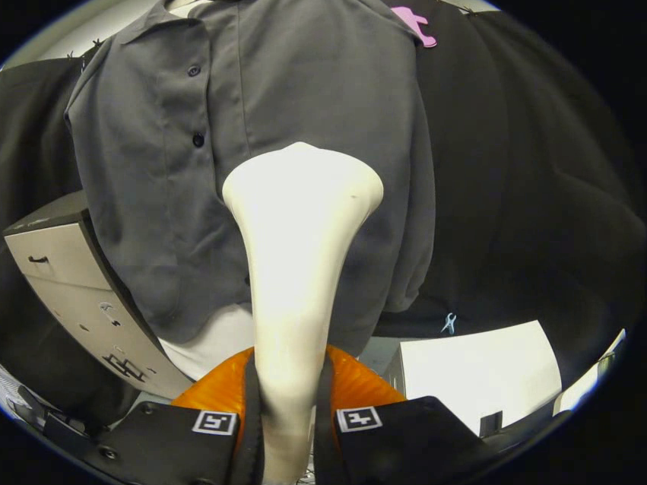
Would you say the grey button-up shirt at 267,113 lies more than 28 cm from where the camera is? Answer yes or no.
No.

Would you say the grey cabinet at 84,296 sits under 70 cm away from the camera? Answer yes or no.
Yes.

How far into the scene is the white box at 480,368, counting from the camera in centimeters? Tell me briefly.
Estimated at 52.0 cm.

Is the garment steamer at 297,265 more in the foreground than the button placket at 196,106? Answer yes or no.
Yes.

